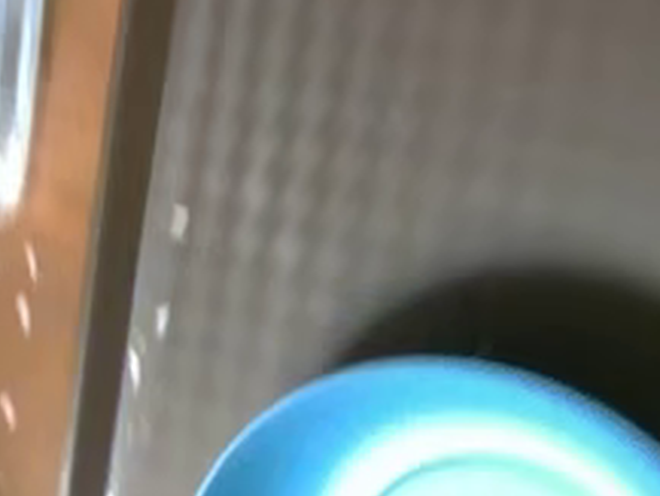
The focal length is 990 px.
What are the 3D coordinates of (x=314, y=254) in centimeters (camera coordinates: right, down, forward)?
(-0.5, 0.2, 36.2)

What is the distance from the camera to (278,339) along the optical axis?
37.2cm

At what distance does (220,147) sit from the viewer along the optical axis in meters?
0.377

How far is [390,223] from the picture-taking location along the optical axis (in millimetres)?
346

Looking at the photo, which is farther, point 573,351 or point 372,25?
point 372,25

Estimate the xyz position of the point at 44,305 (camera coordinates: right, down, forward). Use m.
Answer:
(-0.119, 0.024, 0.426)

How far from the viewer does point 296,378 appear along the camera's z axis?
1.213 feet

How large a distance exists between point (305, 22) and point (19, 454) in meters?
0.228

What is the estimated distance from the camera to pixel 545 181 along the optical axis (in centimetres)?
31.8

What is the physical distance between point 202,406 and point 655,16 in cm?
22.1

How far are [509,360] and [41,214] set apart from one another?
21.0 centimetres

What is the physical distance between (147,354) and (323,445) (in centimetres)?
9.8

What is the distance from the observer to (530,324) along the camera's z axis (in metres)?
0.324

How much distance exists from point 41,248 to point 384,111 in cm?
16.8

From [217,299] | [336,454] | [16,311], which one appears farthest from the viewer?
[16,311]

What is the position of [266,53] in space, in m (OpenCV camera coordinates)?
(-0.023, -0.071, 0.364)

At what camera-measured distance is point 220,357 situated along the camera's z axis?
385 mm

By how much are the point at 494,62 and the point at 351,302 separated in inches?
3.89

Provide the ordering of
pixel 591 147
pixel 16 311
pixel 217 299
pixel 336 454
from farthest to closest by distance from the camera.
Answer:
pixel 16 311, pixel 217 299, pixel 336 454, pixel 591 147

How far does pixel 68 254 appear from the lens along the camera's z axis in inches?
16.45

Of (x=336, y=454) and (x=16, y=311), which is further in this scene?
(x=16, y=311)

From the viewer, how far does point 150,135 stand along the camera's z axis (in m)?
0.391

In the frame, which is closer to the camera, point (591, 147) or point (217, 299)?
point (591, 147)
